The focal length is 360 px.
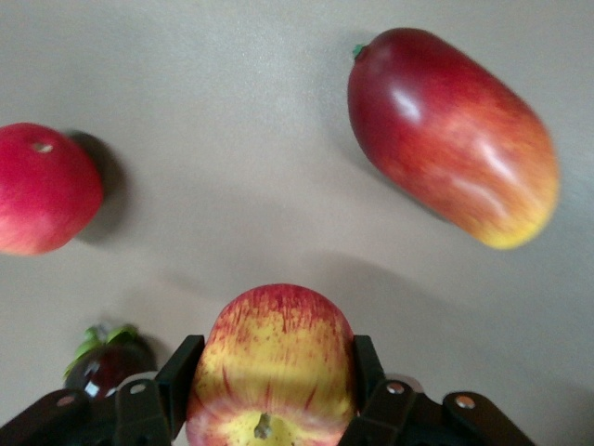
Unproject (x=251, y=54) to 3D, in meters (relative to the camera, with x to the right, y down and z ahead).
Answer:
(-0.028, -0.100, 0.207)

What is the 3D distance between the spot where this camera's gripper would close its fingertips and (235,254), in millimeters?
98

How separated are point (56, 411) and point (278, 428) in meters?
0.069

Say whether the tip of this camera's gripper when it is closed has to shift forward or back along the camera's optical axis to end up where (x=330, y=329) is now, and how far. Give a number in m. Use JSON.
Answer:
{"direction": "back", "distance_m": 0.021}

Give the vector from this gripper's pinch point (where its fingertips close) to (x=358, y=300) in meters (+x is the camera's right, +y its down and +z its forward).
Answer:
(0.049, -0.014, 0.073)

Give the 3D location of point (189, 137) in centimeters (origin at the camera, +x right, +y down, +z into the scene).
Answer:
(-7.0, -5.7, 22.8)

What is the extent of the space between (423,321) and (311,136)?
0.138 metres

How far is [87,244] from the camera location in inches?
10.51

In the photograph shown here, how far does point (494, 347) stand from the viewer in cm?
22.9

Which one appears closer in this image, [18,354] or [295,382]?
[295,382]

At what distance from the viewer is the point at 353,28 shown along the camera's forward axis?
194 mm

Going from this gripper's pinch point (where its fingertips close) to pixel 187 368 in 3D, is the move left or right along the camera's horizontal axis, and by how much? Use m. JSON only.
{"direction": "left", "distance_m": 0.032}

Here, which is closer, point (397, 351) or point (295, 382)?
point (295, 382)

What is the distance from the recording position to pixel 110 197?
25.2 cm

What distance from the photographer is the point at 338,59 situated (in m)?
0.200

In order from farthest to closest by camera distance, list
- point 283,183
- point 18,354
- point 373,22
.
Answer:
1. point 18,354
2. point 283,183
3. point 373,22

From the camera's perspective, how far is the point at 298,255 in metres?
0.236

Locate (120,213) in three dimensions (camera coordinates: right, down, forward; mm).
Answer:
(-128, -10, 254)

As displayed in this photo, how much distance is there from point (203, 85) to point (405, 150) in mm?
132

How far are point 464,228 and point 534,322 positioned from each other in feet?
0.312

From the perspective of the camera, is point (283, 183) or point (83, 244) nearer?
point (283, 183)

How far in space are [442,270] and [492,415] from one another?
0.426ft

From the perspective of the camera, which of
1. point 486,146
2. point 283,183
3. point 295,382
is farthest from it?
point 283,183

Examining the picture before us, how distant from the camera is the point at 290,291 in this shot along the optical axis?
0.156 m

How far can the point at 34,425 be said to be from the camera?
3.65 inches

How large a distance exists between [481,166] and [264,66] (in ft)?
0.430

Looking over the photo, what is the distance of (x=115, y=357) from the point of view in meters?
0.251
